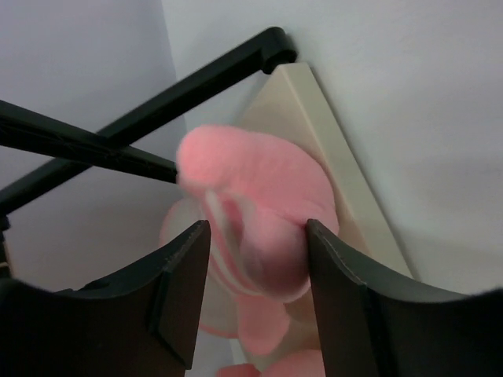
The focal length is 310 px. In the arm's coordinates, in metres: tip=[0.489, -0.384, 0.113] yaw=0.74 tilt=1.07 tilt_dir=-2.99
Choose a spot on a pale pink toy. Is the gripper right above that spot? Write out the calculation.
Pale pink toy: pixel (251, 182)
Spot straight below the gripper: (257, 228)
Offset right in the picture ~ -0.007 m
Offset up in the picture ~ 0.022 m
Picture right, in the arm's axes = (cos(yaw), sin(yaw)) = (cos(0.74), sin(0.74)) = (0.738, 0.674)
Picture up, in the arm's axes = (-sin(yaw), cos(yaw)) = (-0.674, 0.738)
Move = offset right * picture right + offset up * picture up = -0.007 * (0.738, 0.674) + 0.022 * (-0.674, 0.738) = (-0.020, 0.012) m
New position = tip + move = (0.489, -0.384) + (-0.020, 0.012) = (0.469, -0.372) m
Length of the move = sqrt((-0.020)**2 + 0.012**2) = 0.023 m
Lined up (within 0.02 m)? 0.023 >= 0.02, so no
